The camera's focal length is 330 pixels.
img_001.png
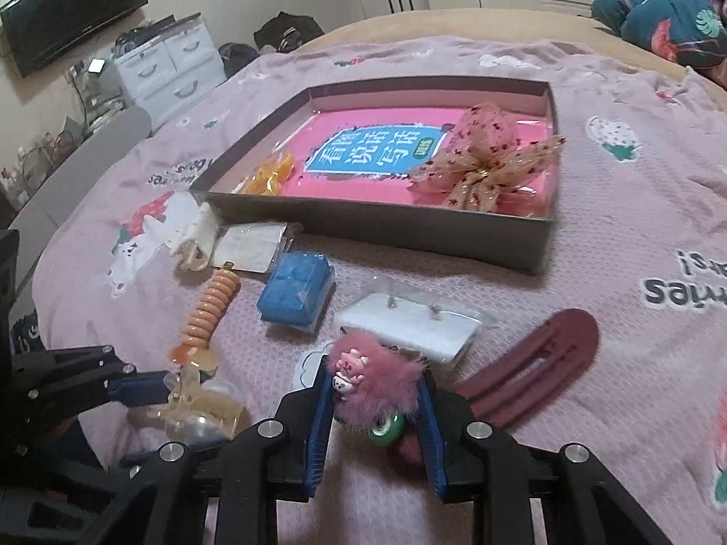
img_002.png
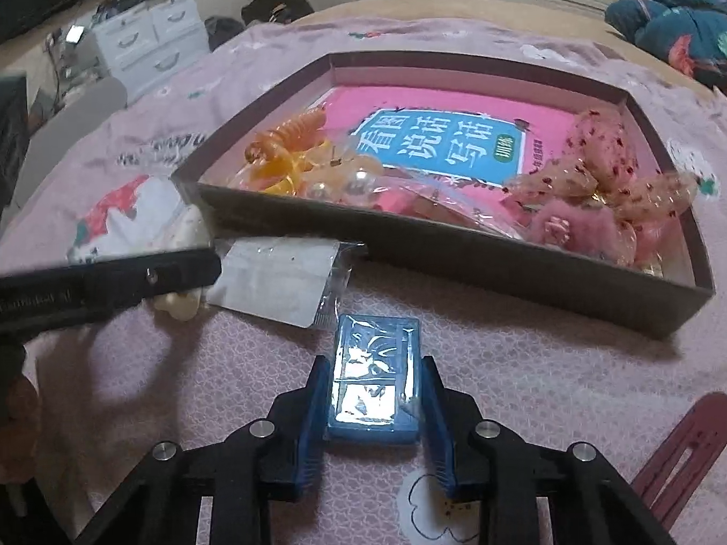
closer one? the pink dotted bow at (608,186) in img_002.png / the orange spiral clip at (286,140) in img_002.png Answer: The pink dotted bow is nearer.
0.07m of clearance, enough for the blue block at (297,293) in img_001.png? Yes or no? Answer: Yes.
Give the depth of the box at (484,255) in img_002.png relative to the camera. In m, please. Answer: About 0.121m.
